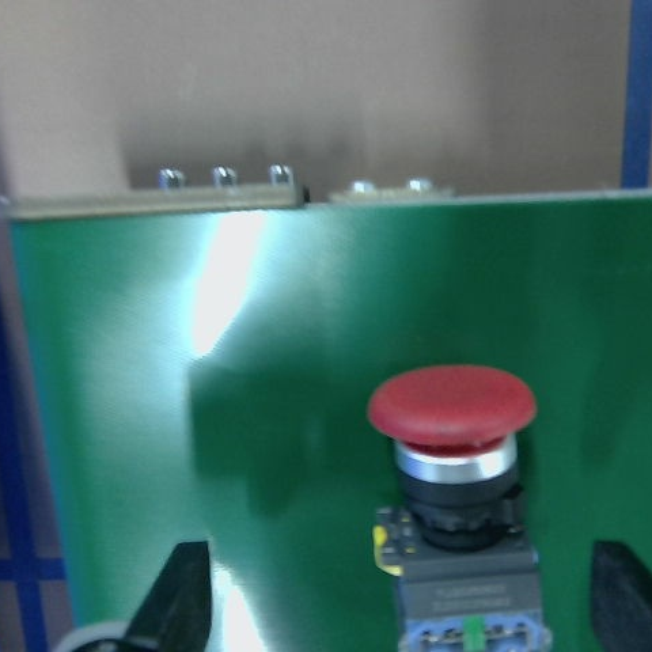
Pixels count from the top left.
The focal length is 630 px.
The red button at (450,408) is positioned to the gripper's right.
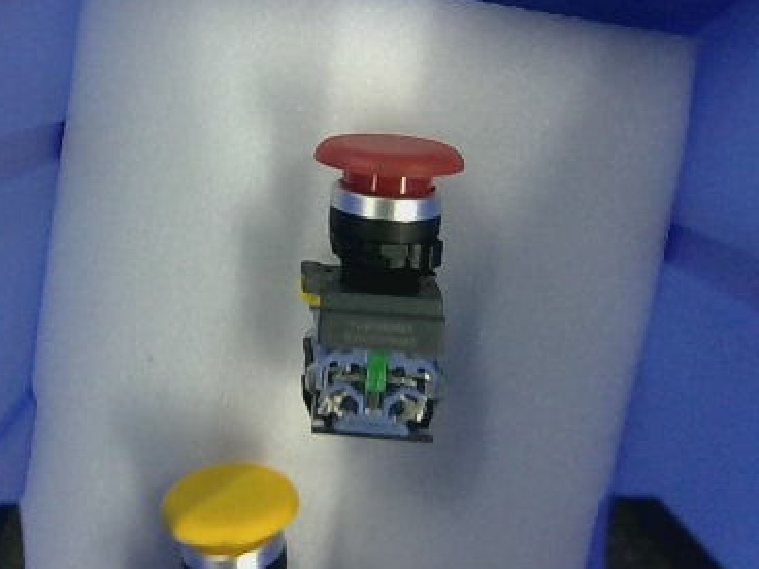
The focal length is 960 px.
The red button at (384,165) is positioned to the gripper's right.
